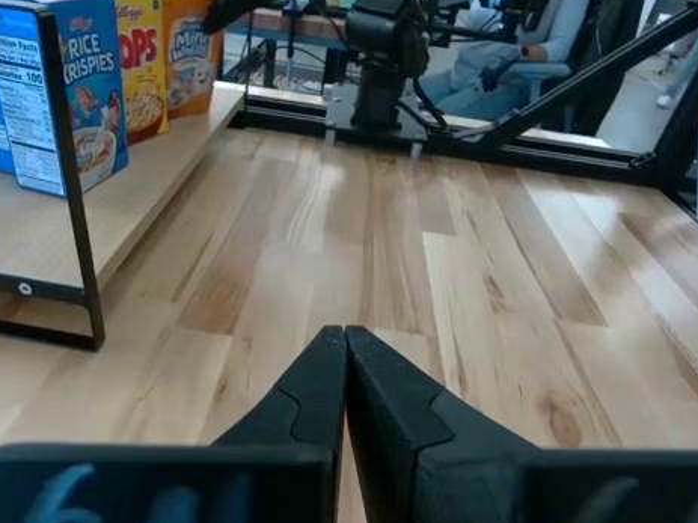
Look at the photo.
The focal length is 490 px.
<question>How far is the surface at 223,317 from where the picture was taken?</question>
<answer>about 0.310 meters</answer>
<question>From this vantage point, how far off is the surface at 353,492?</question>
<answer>about 0.226 meters</answer>
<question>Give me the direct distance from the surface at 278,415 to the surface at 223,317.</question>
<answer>about 0.256 meters</answer>
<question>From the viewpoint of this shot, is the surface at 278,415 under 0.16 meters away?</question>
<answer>yes</answer>
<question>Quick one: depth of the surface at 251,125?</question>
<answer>about 0.608 meters</answer>
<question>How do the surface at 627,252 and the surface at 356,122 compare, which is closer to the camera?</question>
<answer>the surface at 627,252</answer>
